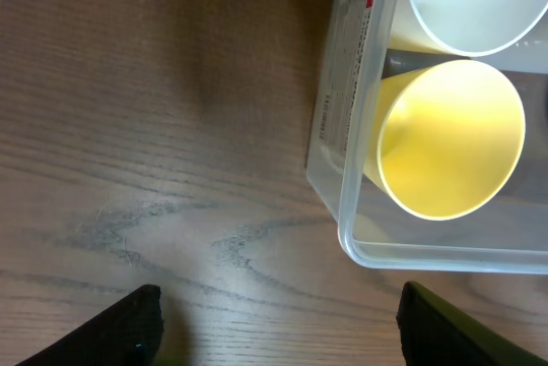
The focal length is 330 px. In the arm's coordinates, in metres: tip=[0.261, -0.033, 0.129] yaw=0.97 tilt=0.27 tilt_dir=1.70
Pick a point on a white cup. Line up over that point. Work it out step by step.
White cup: at (470, 28)
Where the gripper would land: (230, 177)
Error right in the image ≈ 0.101 m
Error up in the image ≈ 0.086 m
Image right, in the arm's axes = (cos(yaw), sin(yaw)) = (cos(0.97), sin(0.97)) = (0.565, 0.825)
Image up, in the arm's axes = (-sin(yaw), cos(yaw)) = (-0.825, 0.565)
Move = error right × image right + error up × image up = 0.101 × (0.565, 0.825) + 0.086 × (-0.825, 0.565) = (-0.014, 0.132) m
Target = tip + move = (0.261, -0.033) + (-0.014, 0.132) = (0.247, 0.099) m
Length of the move = √((-0.014)² + 0.132²) = 0.133 m
Lined up already (within 0.02 m)? 0.133 ≥ 0.02, so no
